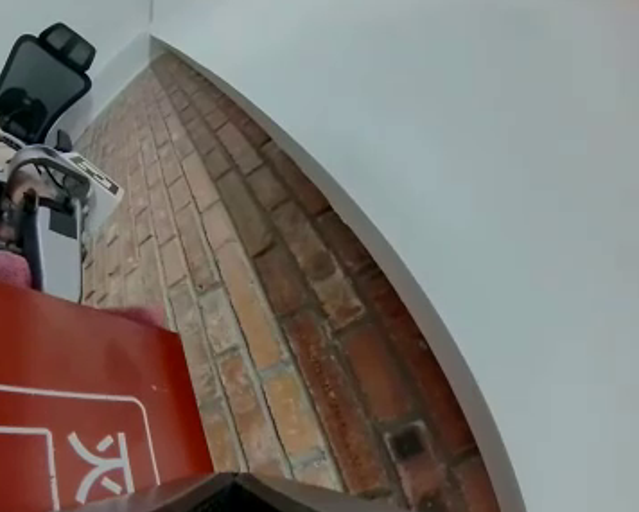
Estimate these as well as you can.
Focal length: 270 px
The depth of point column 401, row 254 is 8.4 inches.
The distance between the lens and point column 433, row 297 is 7.5 inches.
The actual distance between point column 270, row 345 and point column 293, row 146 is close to 10.2 inches.
